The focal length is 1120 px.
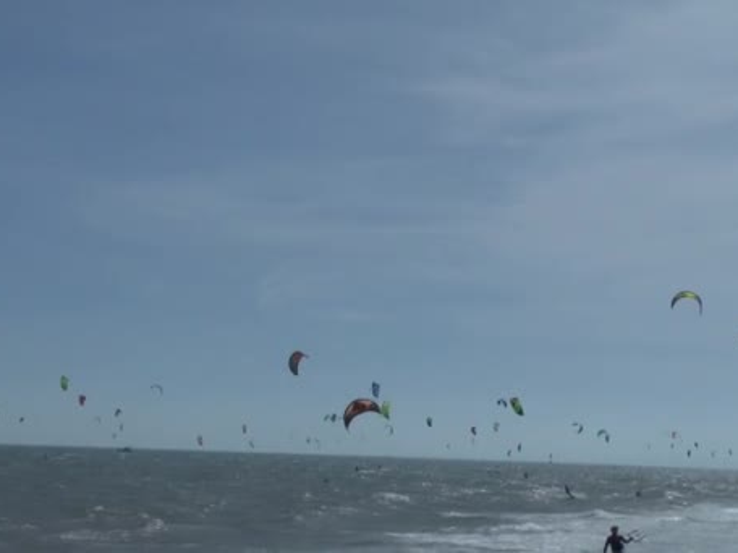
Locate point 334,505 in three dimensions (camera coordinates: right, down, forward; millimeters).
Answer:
(-1692, 11142, 54409)

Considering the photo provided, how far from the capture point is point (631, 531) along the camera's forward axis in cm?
4099

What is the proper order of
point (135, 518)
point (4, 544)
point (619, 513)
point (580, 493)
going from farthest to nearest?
1. point (580, 493)
2. point (619, 513)
3. point (135, 518)
4. point (4, 544)

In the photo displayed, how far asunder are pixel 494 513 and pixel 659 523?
913cm

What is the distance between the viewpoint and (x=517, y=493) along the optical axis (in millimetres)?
76298

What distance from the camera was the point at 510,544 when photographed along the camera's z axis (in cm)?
3456

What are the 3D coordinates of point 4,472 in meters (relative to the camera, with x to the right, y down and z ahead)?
(-24.64, 13.28, 75.54)

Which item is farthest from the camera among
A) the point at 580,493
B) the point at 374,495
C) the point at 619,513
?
the point at 580,493

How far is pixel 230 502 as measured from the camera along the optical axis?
54.6 meters

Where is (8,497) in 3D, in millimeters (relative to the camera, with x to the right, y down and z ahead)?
(-16454, 10094, 51118)

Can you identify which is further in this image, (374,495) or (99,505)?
(374,495)

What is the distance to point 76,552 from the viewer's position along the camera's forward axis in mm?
30512

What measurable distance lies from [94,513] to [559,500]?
3408cm

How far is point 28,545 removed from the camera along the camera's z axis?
32.0 metres

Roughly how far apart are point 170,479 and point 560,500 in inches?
1108

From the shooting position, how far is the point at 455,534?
39.0 metres

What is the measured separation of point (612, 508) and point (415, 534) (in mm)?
22850

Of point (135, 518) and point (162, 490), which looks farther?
point (162, 490)

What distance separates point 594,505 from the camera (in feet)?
205

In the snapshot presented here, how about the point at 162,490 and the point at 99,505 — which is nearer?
the point at 99,505

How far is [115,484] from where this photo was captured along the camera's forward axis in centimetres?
6852

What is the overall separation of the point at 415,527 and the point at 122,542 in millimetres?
12789

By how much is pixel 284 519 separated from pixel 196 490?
20.5 meters
